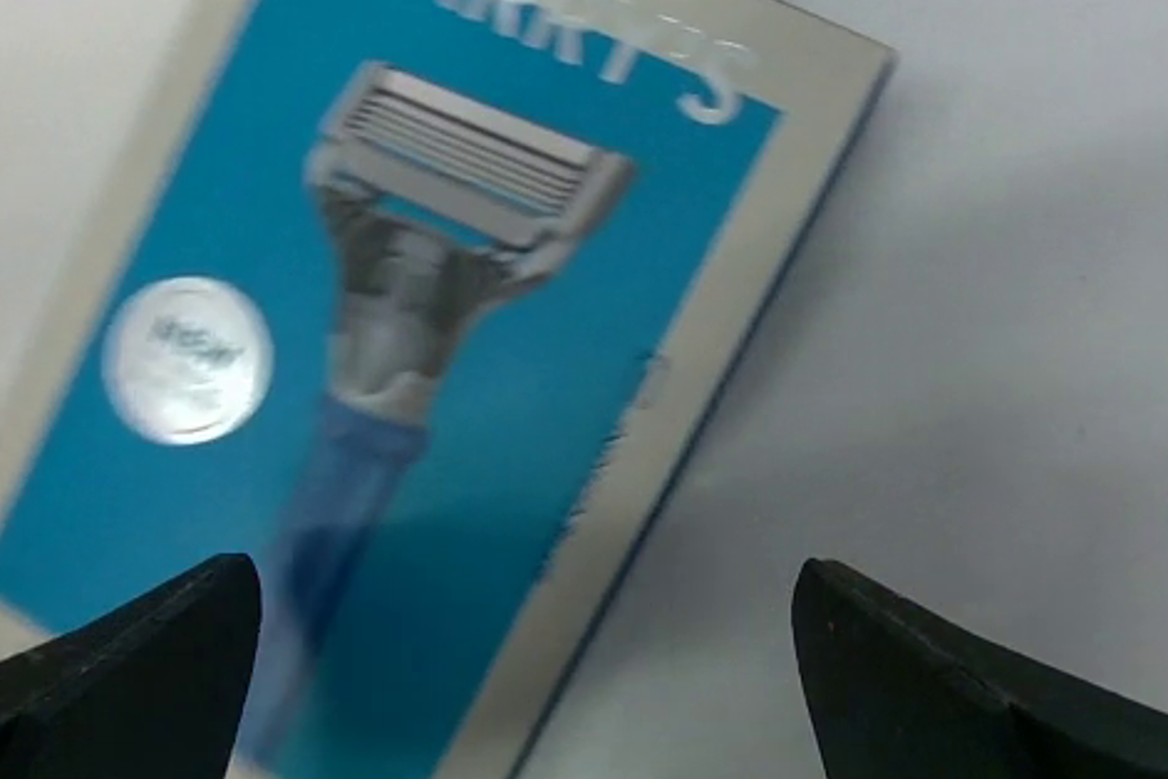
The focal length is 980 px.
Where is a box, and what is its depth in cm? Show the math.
Pixel: (477, 169)
Edges: (68, 273), (623, 567)
Size in the image = √((623 - 68)² + (567 - 273)²) = 628 px
Real size ≈ 10.6 cm
Distance from the camera = focal length · real size / size in the image = 980 · 10.6 / 628 = 16.5 cm
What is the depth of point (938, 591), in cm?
17.1
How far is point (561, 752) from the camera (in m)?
0.18
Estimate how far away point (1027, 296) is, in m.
0.17
